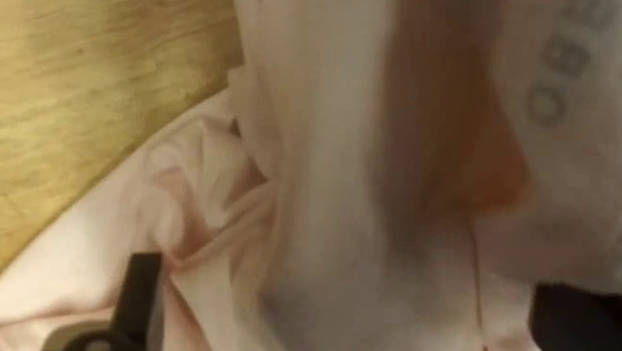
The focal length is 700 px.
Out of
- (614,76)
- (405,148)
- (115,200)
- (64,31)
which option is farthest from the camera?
(115,200)

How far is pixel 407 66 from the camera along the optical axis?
0.501ft

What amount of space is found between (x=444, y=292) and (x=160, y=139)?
99 millimetres

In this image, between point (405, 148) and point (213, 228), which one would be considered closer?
point (405, 148)

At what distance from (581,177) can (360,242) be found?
49 millimetres

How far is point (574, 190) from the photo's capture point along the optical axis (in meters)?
0.134

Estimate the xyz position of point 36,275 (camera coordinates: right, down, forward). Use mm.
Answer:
(-92, 34, 224)

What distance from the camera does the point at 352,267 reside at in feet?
0.536

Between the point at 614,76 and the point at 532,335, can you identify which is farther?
the point at 532,335

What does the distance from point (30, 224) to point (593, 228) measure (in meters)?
0.171

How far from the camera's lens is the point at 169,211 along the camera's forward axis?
219mm

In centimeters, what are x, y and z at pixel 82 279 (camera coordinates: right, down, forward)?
(-7.7, 3.5, 22.6)

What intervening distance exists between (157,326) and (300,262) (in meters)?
0.041

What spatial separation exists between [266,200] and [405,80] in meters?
0.072

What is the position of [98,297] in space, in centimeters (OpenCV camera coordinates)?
(-7.2, 4.1, 22.8)

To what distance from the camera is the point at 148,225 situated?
22.2 cm

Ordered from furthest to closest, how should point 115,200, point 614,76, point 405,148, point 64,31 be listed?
1. point 115,200
2. point 64,31
3. point 405,148
4. point 614,76

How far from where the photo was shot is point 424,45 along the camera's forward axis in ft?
0.496

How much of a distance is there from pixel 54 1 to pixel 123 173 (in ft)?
0.188

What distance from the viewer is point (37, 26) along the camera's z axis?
202 millimetres

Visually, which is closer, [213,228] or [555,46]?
[555,46]

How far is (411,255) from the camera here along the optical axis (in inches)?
6.52

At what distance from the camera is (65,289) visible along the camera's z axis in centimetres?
22.6
